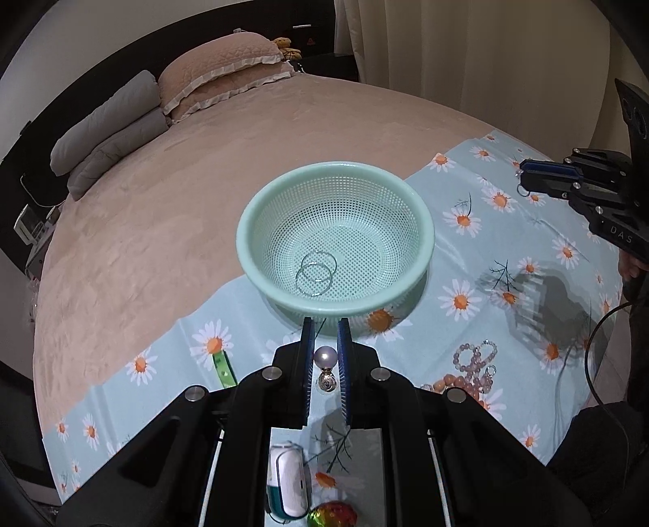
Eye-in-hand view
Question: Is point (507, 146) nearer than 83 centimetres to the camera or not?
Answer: Yes.

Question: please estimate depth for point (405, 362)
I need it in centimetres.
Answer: 23.6

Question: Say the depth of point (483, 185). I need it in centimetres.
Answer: 36.0

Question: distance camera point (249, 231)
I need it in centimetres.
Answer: 26.1

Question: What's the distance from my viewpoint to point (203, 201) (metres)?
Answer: 0.430

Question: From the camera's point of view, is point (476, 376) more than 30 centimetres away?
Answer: No.

